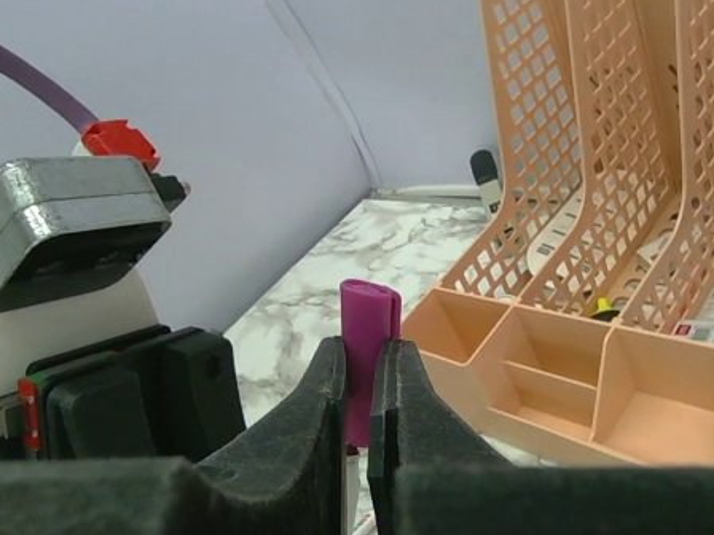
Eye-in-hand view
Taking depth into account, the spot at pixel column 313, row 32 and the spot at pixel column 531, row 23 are 36 centimeters apart.
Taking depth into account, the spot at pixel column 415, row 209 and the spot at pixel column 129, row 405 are 66 centimeters apart.
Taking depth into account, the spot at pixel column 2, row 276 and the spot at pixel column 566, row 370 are 38 centimeters apart.
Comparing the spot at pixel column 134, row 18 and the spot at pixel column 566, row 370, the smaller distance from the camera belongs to the spot at pixel column 566, row 370.
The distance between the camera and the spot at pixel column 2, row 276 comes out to 16 centimeters.
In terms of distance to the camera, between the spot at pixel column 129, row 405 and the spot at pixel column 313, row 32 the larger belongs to the spot at pixel column 313, row 32.
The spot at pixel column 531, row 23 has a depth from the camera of 54 centimeters.
